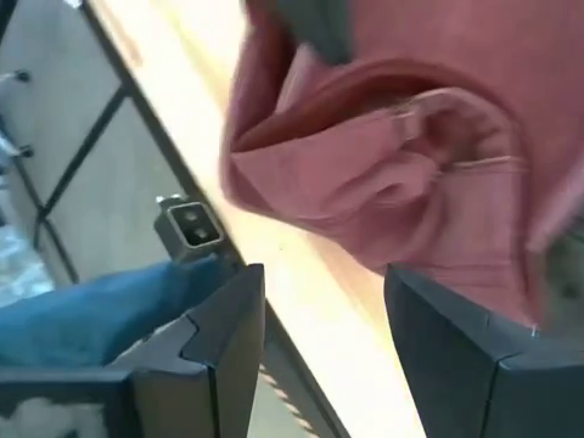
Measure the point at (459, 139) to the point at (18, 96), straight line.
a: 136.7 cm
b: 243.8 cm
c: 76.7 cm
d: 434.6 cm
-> b
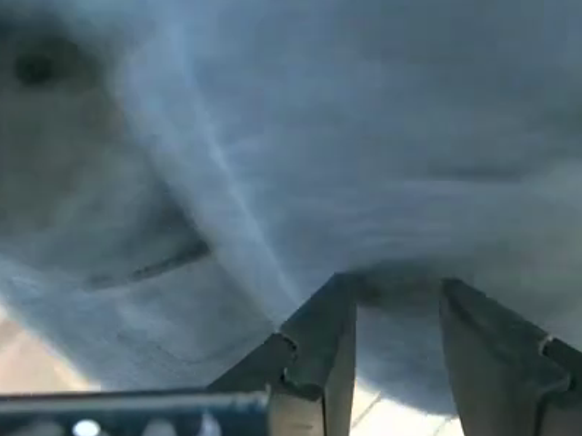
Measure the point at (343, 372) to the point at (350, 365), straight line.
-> 0.9 cm
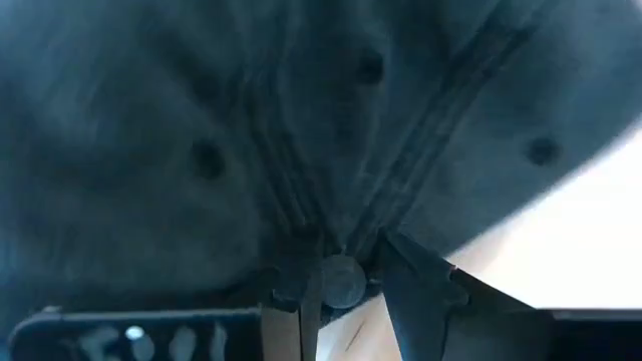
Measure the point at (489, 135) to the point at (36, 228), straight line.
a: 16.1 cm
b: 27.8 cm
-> a
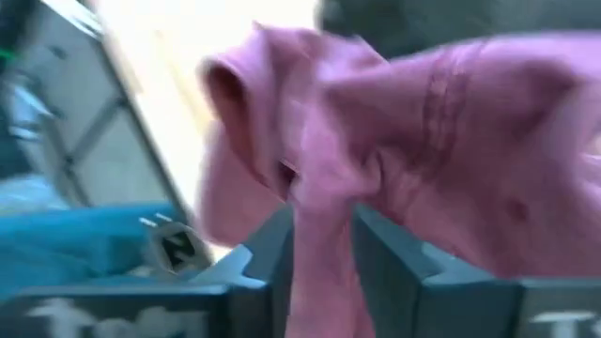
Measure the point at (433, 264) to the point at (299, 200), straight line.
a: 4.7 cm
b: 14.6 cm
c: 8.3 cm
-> c
